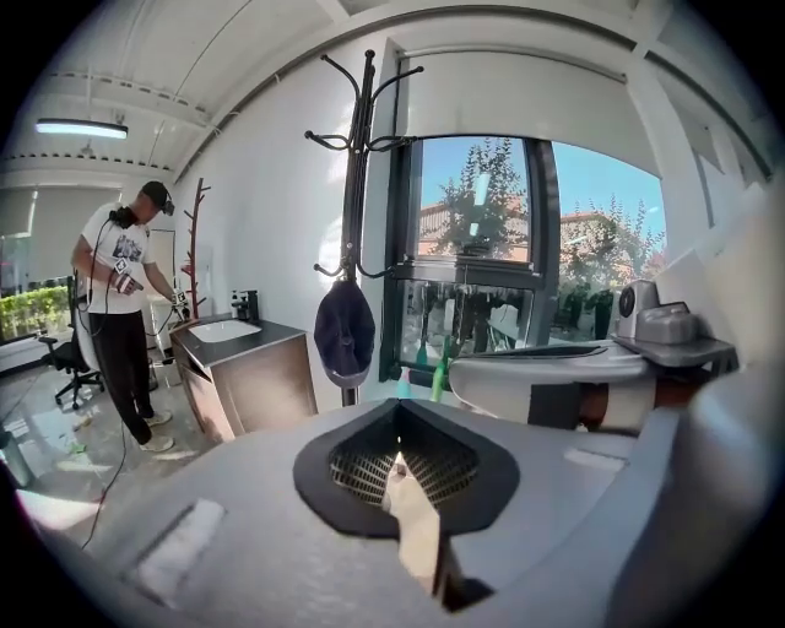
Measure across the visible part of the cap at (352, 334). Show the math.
Real span ≈ 12.5 cm
Edge pixels: (314, 334), (374, 334)
Span in the image = 374 - 314 = 60 px
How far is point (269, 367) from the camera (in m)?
0.647
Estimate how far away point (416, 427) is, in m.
0.087
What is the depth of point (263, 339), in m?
0.680
